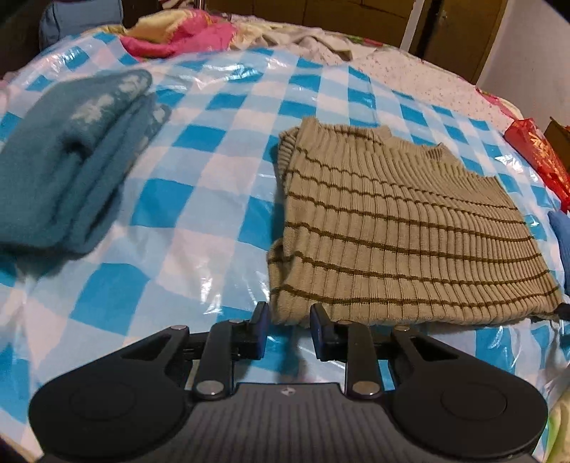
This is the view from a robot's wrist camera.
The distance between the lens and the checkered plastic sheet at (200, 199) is twenty-three centimetres.
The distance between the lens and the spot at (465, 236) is twenty-two centimetres.
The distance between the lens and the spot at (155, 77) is thirty-five centimetres.
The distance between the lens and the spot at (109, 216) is twenty-one centimetres.
